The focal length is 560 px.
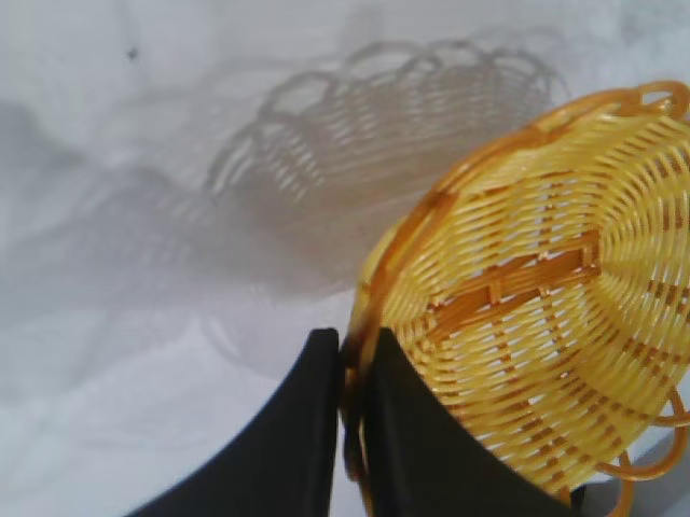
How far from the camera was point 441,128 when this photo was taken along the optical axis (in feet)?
0.67

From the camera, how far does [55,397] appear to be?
0.15m

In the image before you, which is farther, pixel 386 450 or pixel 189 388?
pixel 189 388

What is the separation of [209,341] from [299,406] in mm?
97

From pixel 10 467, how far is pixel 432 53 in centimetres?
18.0

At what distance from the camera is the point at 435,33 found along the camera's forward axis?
0.19 metres

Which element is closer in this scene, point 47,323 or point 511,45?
point 47,323

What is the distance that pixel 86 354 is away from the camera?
156 mm

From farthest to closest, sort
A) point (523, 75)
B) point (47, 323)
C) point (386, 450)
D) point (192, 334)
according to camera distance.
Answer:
point (523, 75), point (192, 334), point (47, 323), point (386, 450)

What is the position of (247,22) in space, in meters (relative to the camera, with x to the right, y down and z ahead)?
(-0.028, -0.061, 0.152)

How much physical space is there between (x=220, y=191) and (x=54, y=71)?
5.1 cm

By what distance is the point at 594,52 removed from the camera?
9.64 inches

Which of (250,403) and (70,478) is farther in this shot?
(250,403)

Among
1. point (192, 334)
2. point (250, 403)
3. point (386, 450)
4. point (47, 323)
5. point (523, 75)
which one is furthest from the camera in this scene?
point (523, 75)

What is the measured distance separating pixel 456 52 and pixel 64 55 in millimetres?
126

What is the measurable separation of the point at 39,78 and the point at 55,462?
0.349 ft

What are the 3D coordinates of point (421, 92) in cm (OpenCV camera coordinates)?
(2.4, -5.3, 19.5)

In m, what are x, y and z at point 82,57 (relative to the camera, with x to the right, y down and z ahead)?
(-0.064, -0.045, 0.134)

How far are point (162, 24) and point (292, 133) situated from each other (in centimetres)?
4.7

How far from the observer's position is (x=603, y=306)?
0.671ft

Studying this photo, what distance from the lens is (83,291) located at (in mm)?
151

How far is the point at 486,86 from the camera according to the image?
0.696 feet

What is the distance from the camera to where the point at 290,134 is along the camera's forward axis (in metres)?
0.17
